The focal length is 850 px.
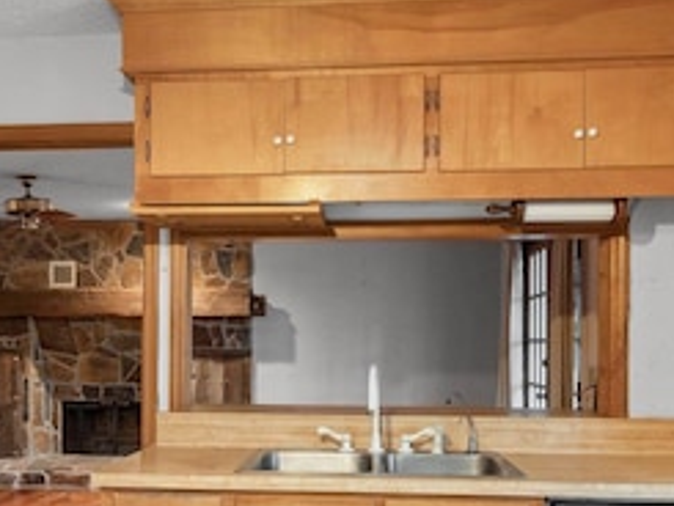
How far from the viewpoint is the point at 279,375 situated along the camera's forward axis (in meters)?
6.28

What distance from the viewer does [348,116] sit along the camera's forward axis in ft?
8.75

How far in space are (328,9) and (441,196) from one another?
667 millimetres

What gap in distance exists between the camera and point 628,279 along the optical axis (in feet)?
9.47

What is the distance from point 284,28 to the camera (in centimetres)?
270

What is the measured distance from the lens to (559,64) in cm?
264

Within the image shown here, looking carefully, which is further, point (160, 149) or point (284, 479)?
point (160, 149)

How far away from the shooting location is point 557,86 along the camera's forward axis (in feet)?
8.63

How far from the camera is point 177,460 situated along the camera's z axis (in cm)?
257

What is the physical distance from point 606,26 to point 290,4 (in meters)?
0.94

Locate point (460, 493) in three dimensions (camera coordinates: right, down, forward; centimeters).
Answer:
(33, 65, 222)

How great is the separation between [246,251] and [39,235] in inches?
86.9

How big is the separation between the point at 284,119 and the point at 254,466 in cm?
110

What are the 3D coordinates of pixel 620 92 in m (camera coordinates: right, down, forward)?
(0.83, -0.46, 2.62)

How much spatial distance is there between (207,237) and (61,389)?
16.6ft

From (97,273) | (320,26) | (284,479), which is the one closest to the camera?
(284,479)

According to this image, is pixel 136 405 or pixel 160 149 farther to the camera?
pixel 136 405

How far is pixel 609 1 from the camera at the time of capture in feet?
8.64

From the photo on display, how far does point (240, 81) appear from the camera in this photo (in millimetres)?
2703

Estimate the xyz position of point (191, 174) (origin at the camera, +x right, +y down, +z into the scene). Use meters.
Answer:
(-0.46, -0.24, 2.69)

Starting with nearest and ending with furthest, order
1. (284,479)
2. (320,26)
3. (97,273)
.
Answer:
(284,479) < (320,26) < (97,273)

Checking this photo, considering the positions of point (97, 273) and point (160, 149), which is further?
point (97, 273)

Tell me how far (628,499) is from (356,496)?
72 cm
